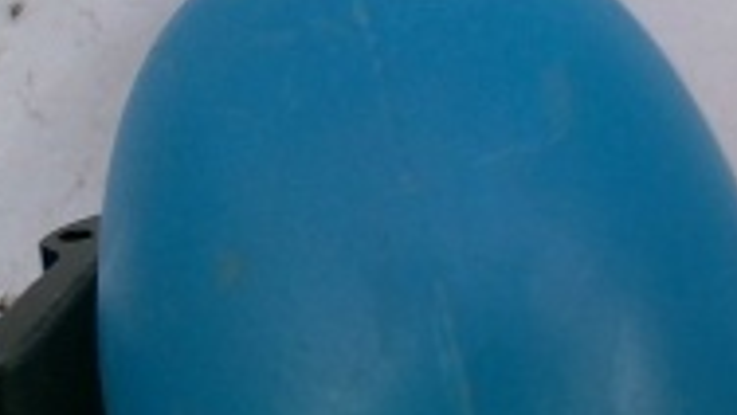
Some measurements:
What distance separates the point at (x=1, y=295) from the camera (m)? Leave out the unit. 0.223
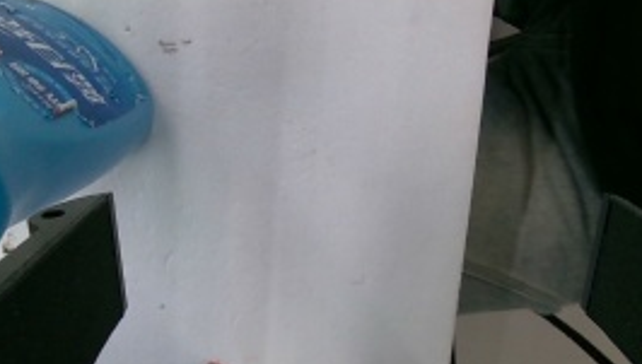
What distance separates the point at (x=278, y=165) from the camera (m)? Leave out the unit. 0.286
